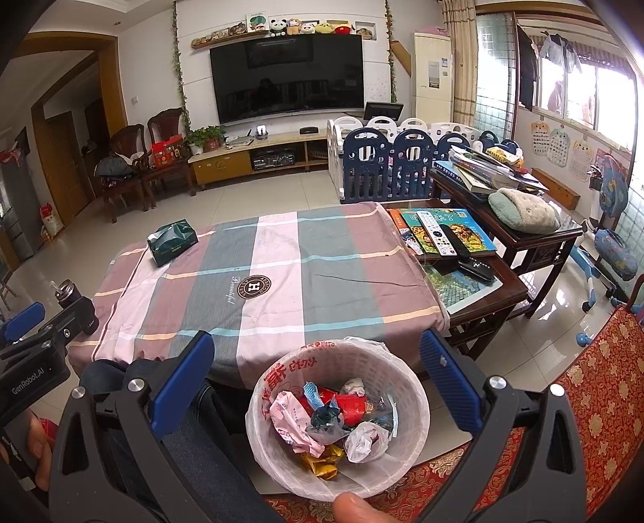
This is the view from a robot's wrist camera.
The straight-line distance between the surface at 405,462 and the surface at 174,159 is 2.86 m.
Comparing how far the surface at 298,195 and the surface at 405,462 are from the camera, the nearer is the surface at 405,462.
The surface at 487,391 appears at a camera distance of 0.06 m.
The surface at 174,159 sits 2.15 m from the camera.
